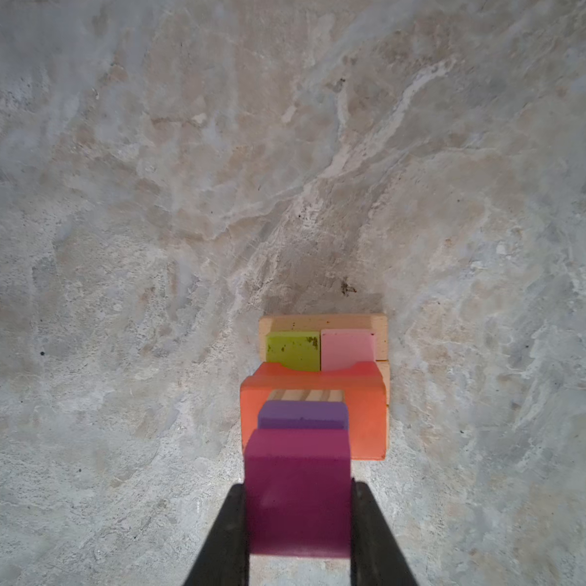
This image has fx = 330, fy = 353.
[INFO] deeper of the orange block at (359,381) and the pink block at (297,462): the orange block
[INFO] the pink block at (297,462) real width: 2.8 cm
